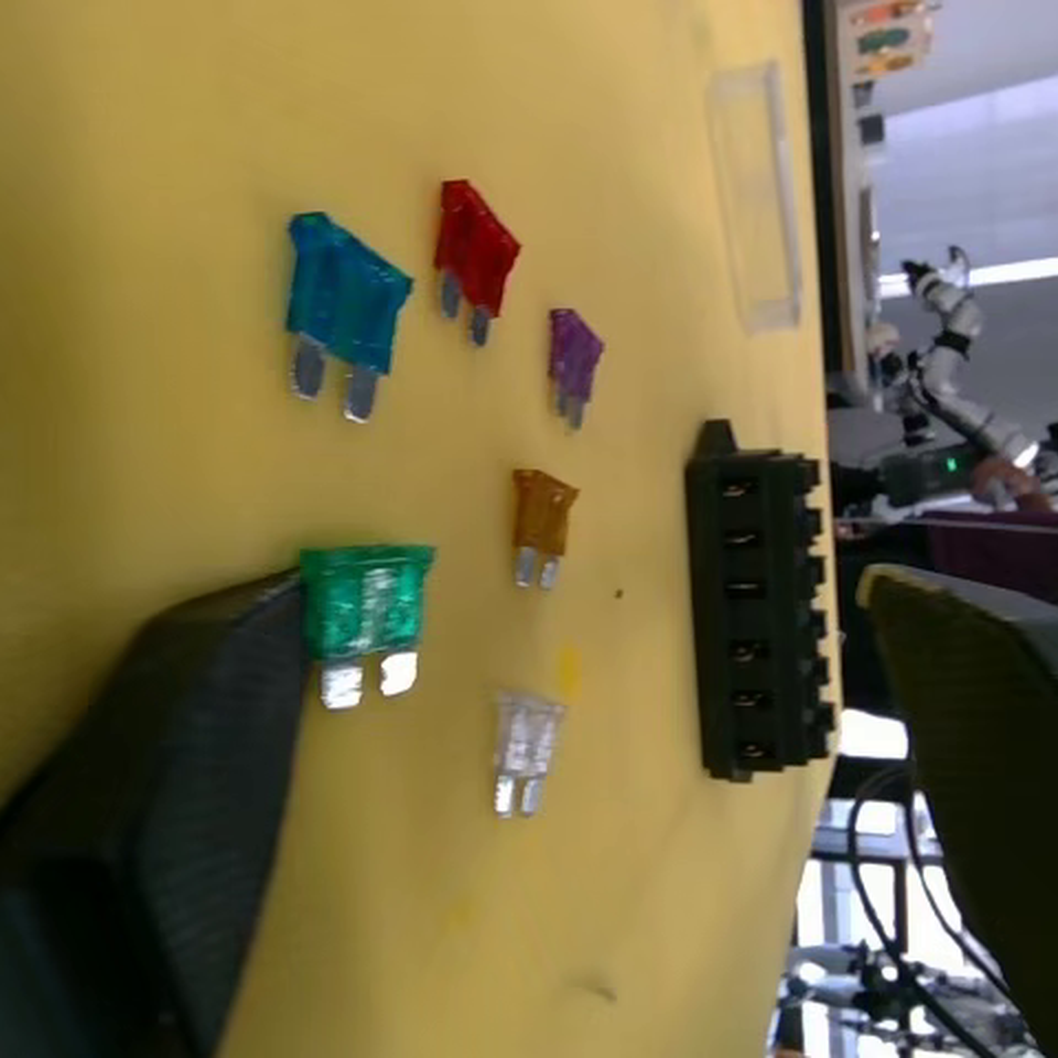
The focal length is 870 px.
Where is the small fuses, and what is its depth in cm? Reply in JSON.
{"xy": [541, 523], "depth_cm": 15.3}
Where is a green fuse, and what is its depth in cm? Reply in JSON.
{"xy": [362, 602], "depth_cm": 10.3}
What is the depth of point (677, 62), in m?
0.275
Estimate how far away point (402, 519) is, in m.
0.118
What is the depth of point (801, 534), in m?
0.243
